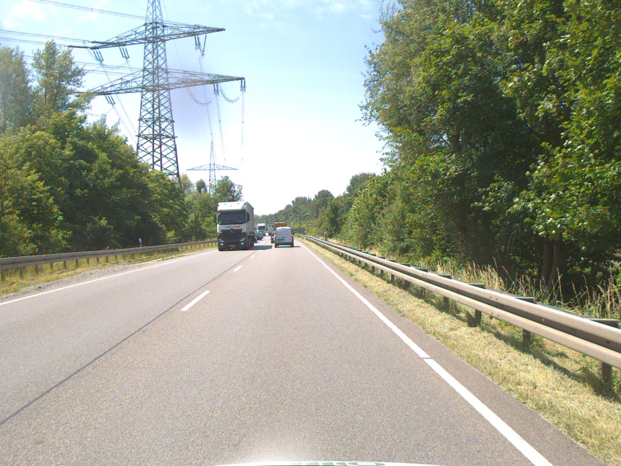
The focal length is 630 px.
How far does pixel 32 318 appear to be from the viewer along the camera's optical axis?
1087cm

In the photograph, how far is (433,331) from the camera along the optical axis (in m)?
9.53

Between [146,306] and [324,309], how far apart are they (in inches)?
142

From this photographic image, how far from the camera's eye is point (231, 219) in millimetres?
54791

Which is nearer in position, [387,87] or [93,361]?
[93,361]

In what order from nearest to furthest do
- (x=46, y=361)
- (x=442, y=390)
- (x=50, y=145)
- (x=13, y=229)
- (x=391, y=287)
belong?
(x=442, y=390), (x=46, y=361), (x=391, y=287), (x=13, y=229), (x=50, y=145)

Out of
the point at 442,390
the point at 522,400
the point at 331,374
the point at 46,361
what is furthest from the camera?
the point at 46,361

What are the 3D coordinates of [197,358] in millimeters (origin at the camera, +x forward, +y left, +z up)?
(7487, 1353, -1433)

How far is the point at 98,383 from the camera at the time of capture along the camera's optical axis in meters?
6.19

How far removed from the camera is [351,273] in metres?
21.3

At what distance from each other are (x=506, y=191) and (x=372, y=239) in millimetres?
23236

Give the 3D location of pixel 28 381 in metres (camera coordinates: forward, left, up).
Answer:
(6.29, 2.84, -1.42)

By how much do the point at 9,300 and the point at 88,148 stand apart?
3838cm

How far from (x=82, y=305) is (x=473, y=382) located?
349 inches

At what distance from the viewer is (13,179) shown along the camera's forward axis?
2960 cm

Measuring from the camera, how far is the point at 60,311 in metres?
11.8

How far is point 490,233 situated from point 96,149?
36267 millimetres

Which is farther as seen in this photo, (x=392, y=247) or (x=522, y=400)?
(x=392, y=247)

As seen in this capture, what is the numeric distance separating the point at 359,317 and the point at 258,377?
15.8ft

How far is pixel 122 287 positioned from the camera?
663 inches

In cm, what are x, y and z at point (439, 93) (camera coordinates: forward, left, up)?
(1862, -384, 396)

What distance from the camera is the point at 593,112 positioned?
10495 millimetres

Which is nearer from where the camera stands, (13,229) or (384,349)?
(384,349)
